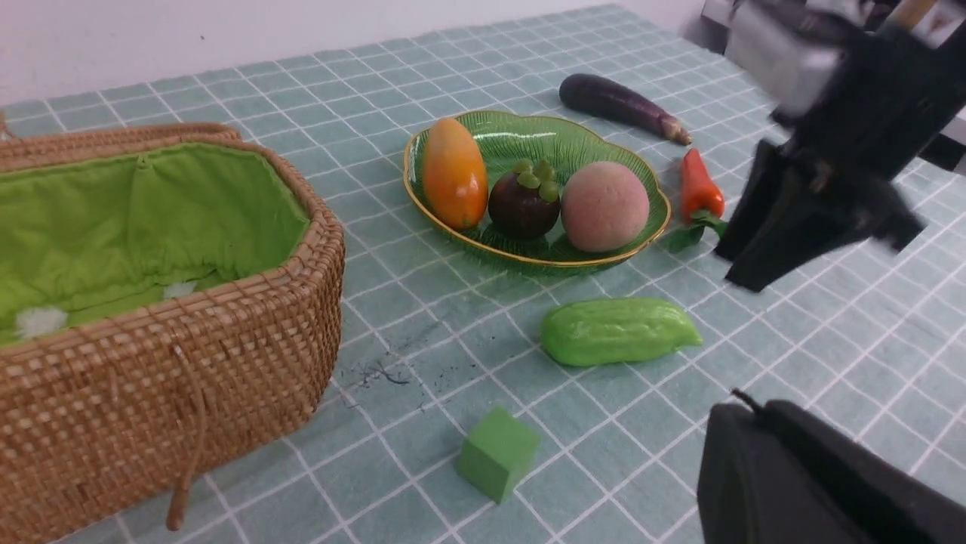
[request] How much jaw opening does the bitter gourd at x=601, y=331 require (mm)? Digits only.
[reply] 49
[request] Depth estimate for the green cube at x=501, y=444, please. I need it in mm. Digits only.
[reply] 417
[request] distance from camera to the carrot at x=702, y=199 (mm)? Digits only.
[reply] 666
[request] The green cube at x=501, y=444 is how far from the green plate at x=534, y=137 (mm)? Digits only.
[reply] 416
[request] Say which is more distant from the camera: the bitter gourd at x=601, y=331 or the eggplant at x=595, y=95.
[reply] eggplant
